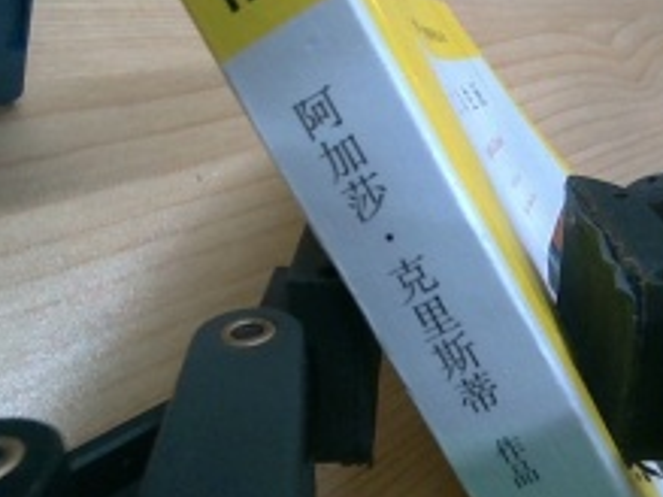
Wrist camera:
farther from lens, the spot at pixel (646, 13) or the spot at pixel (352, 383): spot at pixel (646, 13)
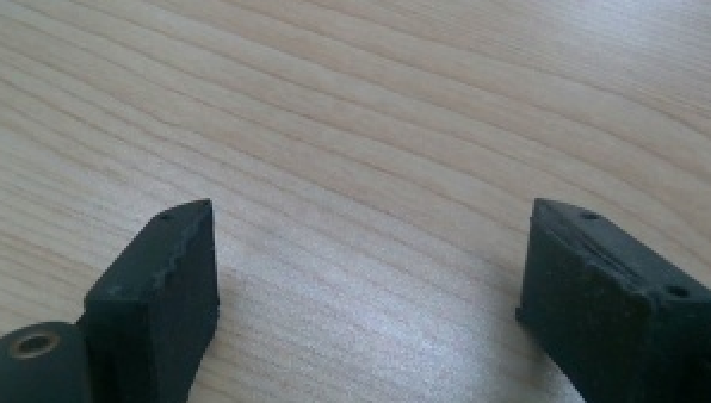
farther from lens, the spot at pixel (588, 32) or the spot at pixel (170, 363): spot at pixel (588, 32)
